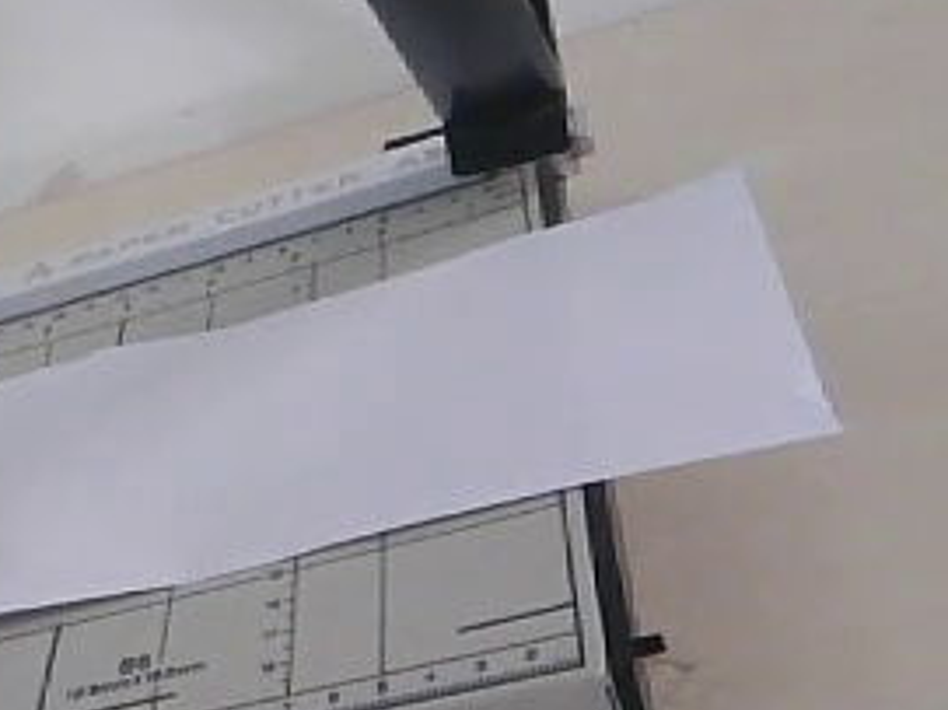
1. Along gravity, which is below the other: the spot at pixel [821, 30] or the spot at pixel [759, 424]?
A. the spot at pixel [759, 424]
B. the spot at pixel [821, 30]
B. the spot at pixel [821, 30]
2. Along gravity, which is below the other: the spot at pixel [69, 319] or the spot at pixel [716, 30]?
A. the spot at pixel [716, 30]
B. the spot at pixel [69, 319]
A. the spot at pixel [716, 30]
